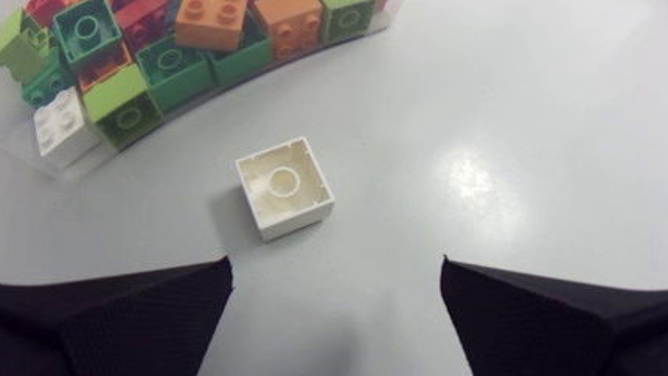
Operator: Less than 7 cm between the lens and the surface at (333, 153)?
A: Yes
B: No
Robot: B
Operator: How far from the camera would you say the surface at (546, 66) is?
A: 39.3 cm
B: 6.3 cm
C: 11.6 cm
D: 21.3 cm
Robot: D
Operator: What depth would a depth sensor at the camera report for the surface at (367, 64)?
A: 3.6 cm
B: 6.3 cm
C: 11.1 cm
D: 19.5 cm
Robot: D
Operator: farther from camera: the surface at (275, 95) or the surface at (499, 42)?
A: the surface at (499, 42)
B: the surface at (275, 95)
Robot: A
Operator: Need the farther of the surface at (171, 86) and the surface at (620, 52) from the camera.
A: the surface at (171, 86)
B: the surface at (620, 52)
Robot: B
